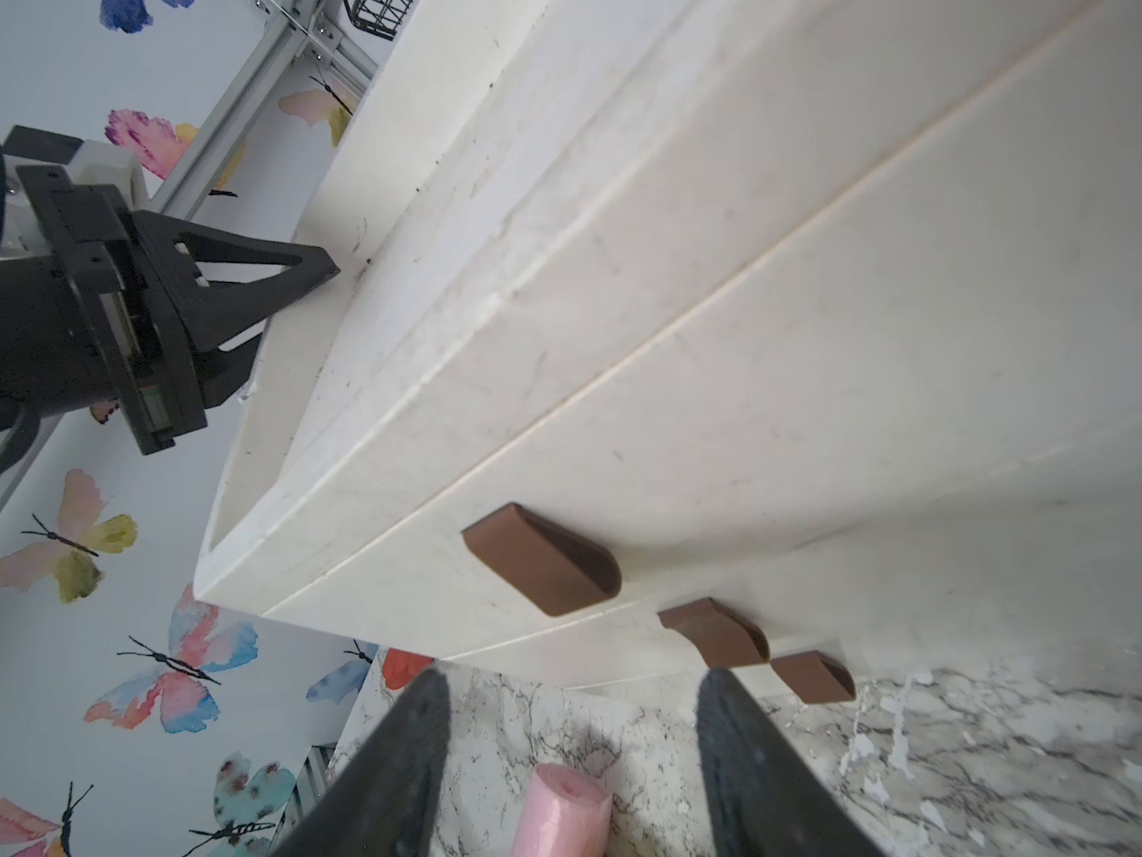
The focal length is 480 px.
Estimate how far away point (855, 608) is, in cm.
15.0
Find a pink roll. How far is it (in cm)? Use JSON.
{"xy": [560, 812], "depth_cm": 26.6}
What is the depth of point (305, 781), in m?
0.576
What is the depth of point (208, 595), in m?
0.156
